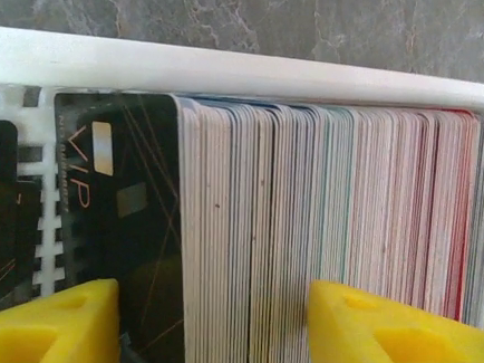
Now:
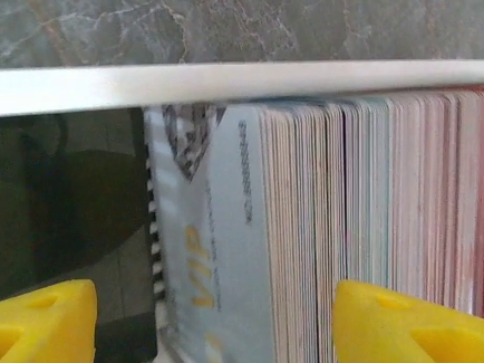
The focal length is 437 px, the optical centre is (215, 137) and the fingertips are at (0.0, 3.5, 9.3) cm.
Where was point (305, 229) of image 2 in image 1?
[238, 253]
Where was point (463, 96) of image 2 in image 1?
[443, 117]
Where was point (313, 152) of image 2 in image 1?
[255, 162]
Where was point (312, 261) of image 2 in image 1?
[246, 287]
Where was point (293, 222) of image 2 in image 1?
[223, 243]
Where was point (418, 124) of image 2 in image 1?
[389, 144]
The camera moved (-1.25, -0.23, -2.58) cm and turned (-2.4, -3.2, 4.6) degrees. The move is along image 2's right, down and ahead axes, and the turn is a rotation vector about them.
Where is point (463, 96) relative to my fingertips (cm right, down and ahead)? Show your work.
Match in image 1: (443, 117)
Lens distortion: small
Corrected for the turn = (443, 117) rotated by (2.4, 3.2, -4.6) degrees = (473, 78)
Parallax in y = 78 - 96 = -18 px
Pixels from centre = 78 - 137 = -59 px
Depth = (focal length * move down - pixels from centre * move ahead) / parallax = (437 * (-0.23) - (-59) * (-2.58)) / (-18) = (-100.51 - 152.22) / (-18) = -252.73 / (-18) = 14.0 cm
Right of the camera = (x - centre x) * depth / focal length = (463 - 215) * 14.0 / 437 = 7.9 cm
Down from the camera = (y - centre y) * depth / focal length = (96 - 137) * 14.0 / 437 = -1.3 cm
Offset = (right, down, depth) - fingertips = (7.9, -1.3, 14.0) - (0.0, 3.5, 9.3) = (7.9, -4.8, 4.7) cm
Between the fingers? no
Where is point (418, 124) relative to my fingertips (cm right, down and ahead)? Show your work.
Match in image 1: (389, 144)
Lens distortion: small
Corrected for the turn = (389, 144) rotated by (2.4, 3.2, -4.6) degrees = (417, 110)
Parallax in y = 110 - 124 = -14 px
Pixels from centre = 110 - 137 = -27 px
Depth = (focal length * move down - pixels from centre * move ahead) / parallax = (437 * (-0.23) - (-27) * (-2.58)) / (-14) = (-100.51 - 69.66) / (-14) = -170.17 / (-14) = 12.2 cm
Right of the camera = (x - centre x) * depth / focal length = (418 - 215) * 12.2 / 437 = 5.7 cm
Down from the camera = (y - centre y) * depth / focal length = (124 - 137) * 12.2 / 437 = -0.4 cm
Offset = (right, down, depth) - fingertips = (5.7, -0.4, 12.2) - (0.0, 3.5, 9.3) = (5.7, -3.9, 2.9) cm
Between the fingers? no
